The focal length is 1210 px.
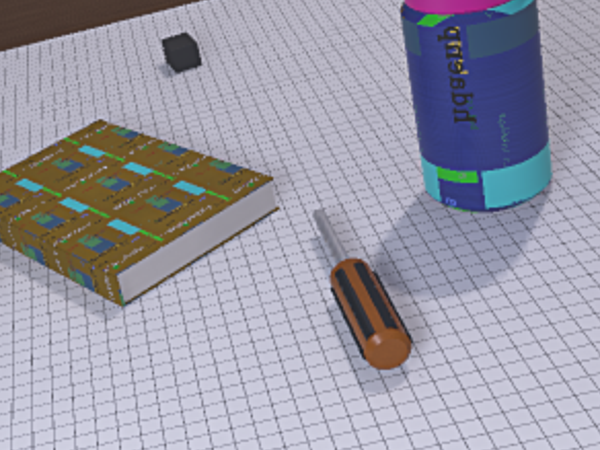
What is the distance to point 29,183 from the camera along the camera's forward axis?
2.735ft

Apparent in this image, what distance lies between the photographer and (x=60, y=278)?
29.96 inches

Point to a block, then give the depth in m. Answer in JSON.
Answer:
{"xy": [181, 52], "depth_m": 1.016}

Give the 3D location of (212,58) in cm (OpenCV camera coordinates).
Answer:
(-7.4, -14.3, 103.8)

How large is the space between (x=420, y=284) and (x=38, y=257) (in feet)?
0.82

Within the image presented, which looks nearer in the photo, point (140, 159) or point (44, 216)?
point (44, 216)

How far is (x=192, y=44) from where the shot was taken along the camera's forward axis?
1.02 meters

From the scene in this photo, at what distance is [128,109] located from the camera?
975 mm

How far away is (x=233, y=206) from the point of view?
76.5 cm

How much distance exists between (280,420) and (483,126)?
0.710 feet

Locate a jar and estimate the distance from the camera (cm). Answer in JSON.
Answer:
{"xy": [477, 79], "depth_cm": 69.7}

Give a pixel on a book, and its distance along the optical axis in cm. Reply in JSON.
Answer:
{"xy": [118, 208], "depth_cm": 78.0}

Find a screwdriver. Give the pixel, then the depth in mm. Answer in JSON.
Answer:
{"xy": [364, 305], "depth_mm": 641}

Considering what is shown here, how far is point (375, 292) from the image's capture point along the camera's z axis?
64.8cm

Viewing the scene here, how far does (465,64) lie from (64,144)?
12.78 inches

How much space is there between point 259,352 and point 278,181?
0.628 feet

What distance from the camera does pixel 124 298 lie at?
721 millimetres

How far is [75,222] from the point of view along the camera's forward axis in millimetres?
773

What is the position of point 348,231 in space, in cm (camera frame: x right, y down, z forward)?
(2.9, 0.4, 75.5)
